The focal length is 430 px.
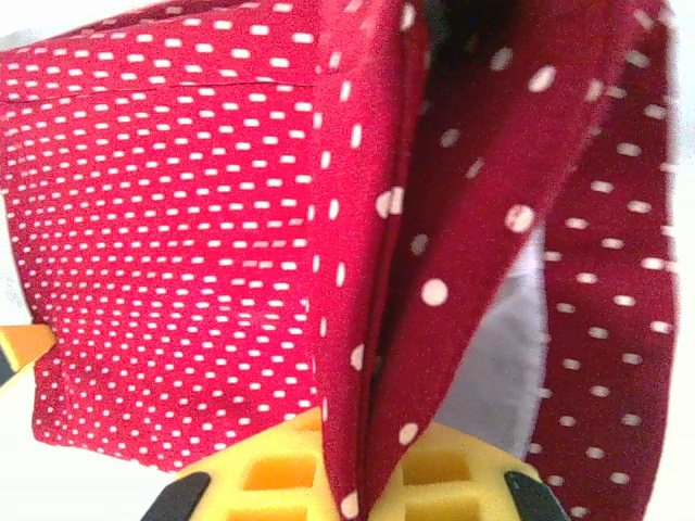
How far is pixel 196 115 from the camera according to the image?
19.6cm

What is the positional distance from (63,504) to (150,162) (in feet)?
1.14

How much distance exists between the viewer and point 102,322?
0.860 feet

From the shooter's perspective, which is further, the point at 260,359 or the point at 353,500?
the point at 260,359

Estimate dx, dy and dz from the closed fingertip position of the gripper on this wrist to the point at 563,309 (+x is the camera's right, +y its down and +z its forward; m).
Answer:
(0.070, -0.021, 0.046)

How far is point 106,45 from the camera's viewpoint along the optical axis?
0.20 m

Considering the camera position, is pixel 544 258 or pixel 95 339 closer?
pixel 544 258

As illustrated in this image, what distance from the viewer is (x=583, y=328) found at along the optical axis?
0.14m

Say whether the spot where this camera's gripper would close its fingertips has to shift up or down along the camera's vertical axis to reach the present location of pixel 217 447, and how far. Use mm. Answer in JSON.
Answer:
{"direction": "down", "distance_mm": 61}

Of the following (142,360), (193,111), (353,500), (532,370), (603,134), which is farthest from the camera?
(142,360)

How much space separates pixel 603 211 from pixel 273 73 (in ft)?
0.43

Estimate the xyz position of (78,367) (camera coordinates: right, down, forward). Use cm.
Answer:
(-18.1, 6.9, 28.4)

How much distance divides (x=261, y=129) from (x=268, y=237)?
4.7 centimetres

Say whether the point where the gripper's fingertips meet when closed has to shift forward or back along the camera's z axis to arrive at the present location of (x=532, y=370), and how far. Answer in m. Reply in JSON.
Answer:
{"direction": "forward", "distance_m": 0.056}

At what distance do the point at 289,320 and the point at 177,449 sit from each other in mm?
113

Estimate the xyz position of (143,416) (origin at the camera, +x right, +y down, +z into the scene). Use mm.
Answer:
(-121, 90, 251)

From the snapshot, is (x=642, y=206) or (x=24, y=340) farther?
(x=24, y=340)

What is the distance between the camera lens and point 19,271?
11.97 inches

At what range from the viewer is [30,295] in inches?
11.88

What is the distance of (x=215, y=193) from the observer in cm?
20.1

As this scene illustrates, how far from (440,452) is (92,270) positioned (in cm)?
25.5

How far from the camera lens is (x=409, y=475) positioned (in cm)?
7.2

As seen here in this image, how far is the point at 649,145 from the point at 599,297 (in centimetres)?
4.6

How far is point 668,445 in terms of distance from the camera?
0.13 m

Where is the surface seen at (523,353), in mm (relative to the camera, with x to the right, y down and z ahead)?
(62, 31, 150)

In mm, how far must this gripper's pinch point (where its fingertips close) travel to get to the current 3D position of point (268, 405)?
127

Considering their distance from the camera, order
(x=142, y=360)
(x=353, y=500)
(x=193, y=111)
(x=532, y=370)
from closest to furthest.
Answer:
(x=353, y=500) < (x=532, y=370) < (x=193, y=111) < (x=142, y=360)
